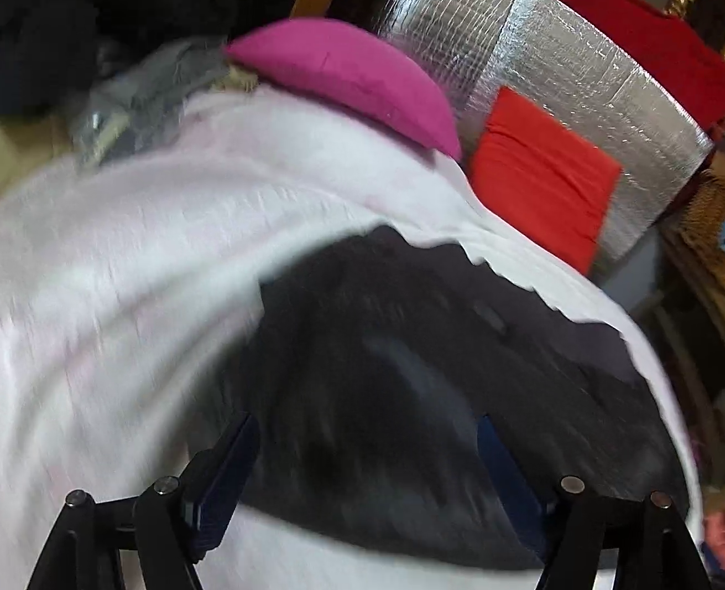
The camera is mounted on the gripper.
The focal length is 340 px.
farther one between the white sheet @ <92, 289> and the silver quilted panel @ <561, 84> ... the silver quilted panel
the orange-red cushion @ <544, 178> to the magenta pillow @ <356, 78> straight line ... 517 mm
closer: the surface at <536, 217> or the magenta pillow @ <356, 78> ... the magenta pillow @ <356, 78>
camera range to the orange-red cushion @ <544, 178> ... 689 mm
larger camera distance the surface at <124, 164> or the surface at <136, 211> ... the surface at <124, 164>
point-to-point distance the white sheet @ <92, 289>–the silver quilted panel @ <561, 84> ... 1029 mm
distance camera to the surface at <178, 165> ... 399 mm
